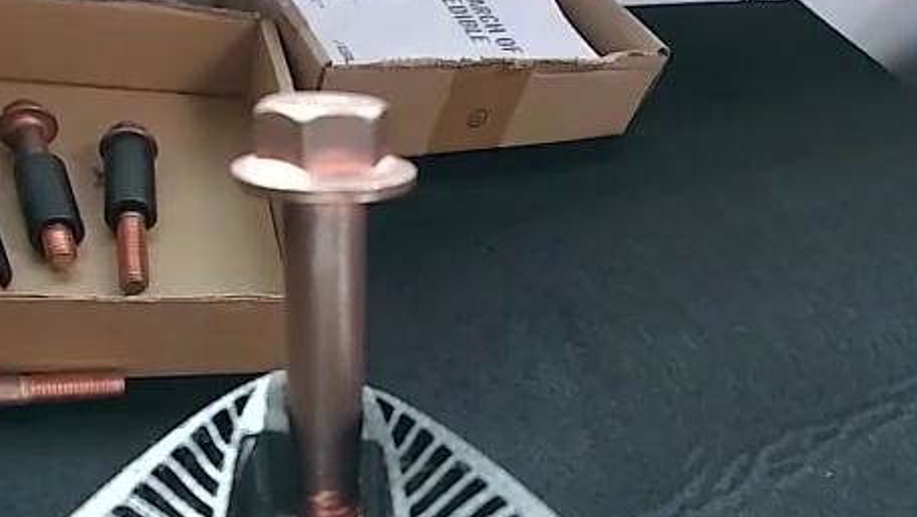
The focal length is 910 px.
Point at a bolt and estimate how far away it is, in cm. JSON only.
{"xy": [27, 125], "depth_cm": 33.3}
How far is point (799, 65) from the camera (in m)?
0.599
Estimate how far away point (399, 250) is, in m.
0.357
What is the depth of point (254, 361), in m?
0.295
